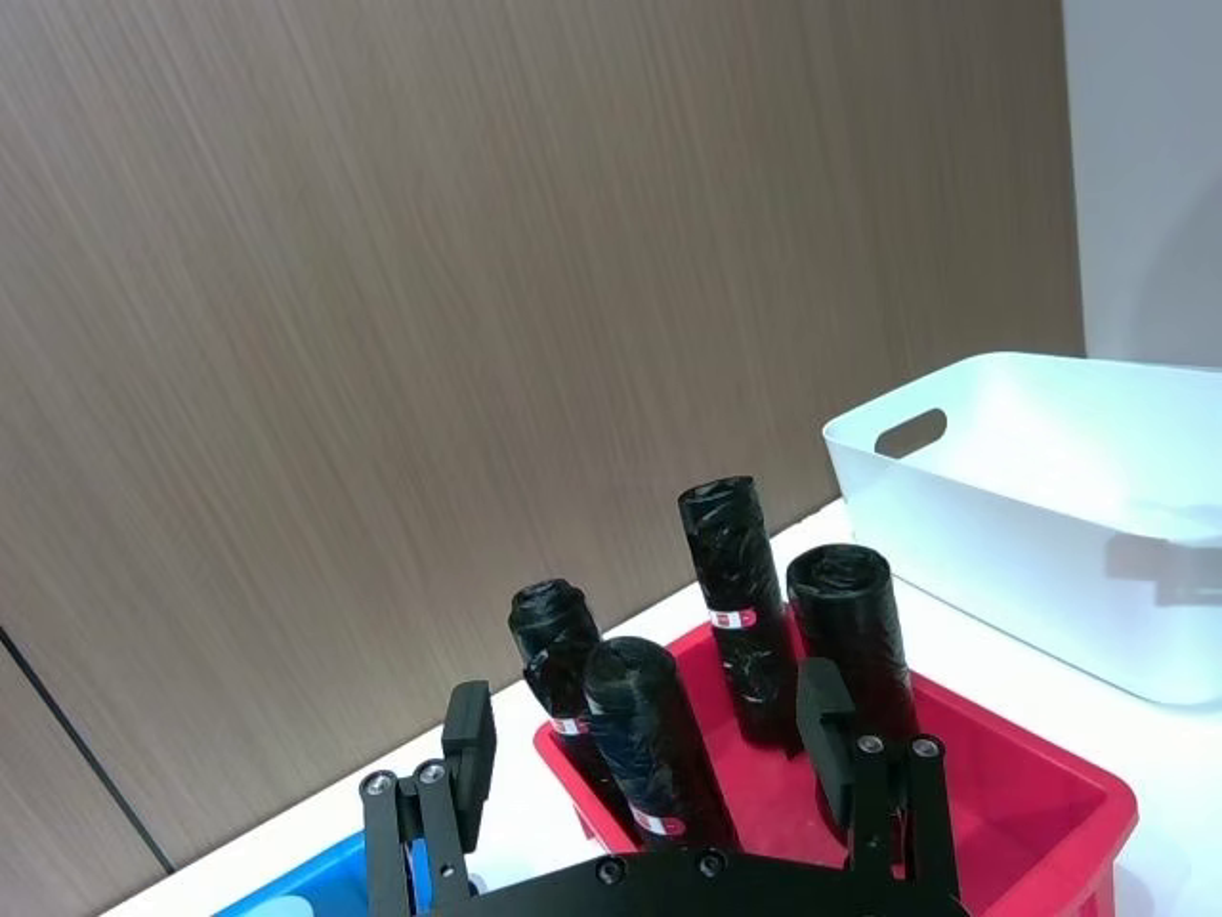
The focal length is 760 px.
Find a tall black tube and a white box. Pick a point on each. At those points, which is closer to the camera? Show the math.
Tall black tube: pixel (642, 721), depth ≈ 30.3 cm
White box: pixel (1058, 514), depth ≈ 39.9 cm
Comparison: 30.3 < 39.9
Closer: tall black tube
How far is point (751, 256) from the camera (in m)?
0.636
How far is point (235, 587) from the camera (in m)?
0.508
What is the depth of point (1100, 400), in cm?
56.2
